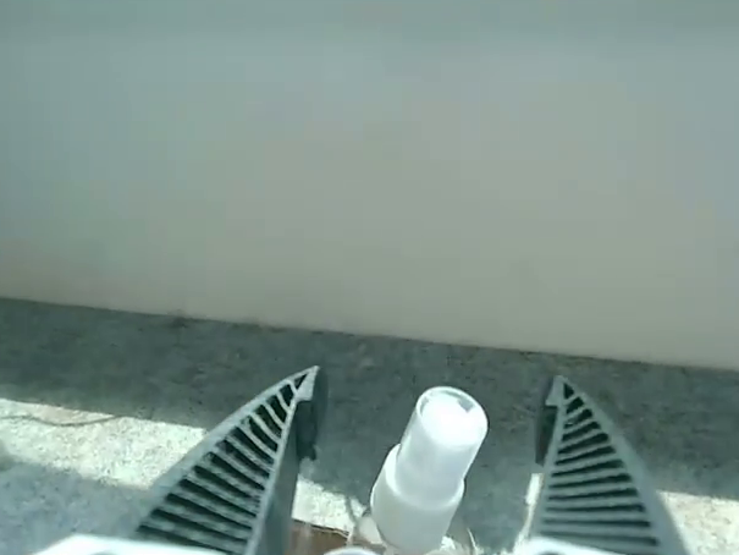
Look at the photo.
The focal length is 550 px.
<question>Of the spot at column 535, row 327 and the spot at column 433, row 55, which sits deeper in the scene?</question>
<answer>That's the spot at column 535, row 327.</answer>
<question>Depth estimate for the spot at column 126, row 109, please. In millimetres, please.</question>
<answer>It's about 356 millimetres away.</answer>
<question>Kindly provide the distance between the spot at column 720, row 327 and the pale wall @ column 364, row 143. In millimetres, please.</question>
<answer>Somewhere around 251 millimetres.</answer>
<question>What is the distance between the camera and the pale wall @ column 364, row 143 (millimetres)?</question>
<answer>Close to 334 millimetres.</answer>
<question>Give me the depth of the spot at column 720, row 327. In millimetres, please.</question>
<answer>The depth is 345 millimetres.</answer>
